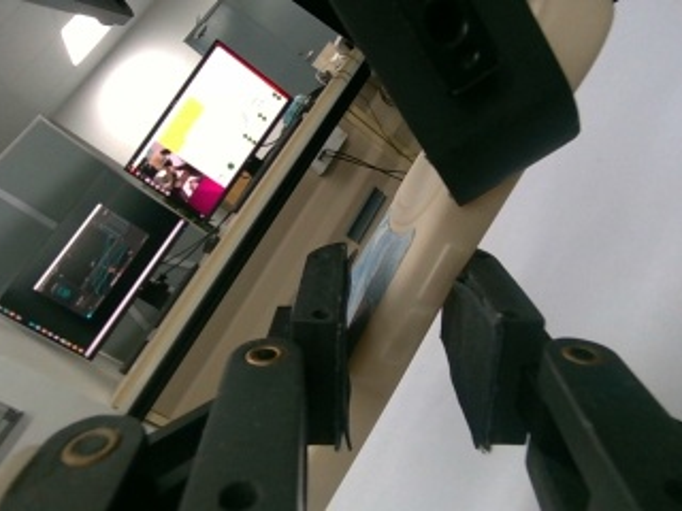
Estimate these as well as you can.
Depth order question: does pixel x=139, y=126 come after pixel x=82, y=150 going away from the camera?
Yes.

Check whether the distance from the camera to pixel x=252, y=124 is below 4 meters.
Yes.

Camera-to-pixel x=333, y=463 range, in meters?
Roughly 0.09 meters from the viewpoint.

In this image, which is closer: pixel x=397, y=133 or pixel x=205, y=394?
Pixel x=205, y=394 sits closer.

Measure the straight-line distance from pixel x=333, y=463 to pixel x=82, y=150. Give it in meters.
They're about 2.16 meters apart.

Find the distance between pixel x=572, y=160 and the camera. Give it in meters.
Roughly 0.34 meters from the viewpoint.

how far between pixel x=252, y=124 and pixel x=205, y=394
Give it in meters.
About 1.02 meters.

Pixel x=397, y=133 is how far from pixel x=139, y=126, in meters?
Estimated: 2.59 meters.

